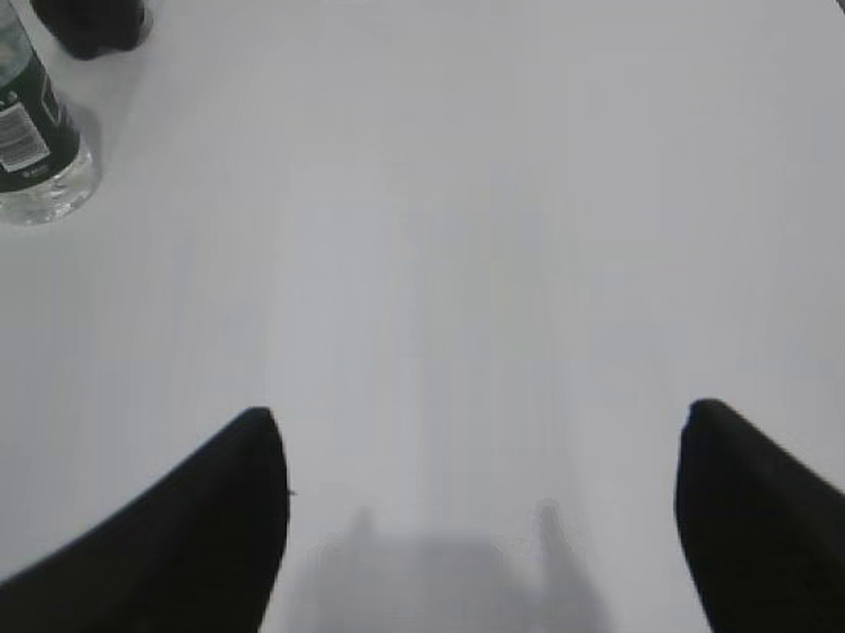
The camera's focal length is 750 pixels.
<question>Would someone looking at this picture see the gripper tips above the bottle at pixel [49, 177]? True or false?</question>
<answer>false</answer>
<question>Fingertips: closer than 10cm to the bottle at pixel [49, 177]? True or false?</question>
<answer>false</answer>
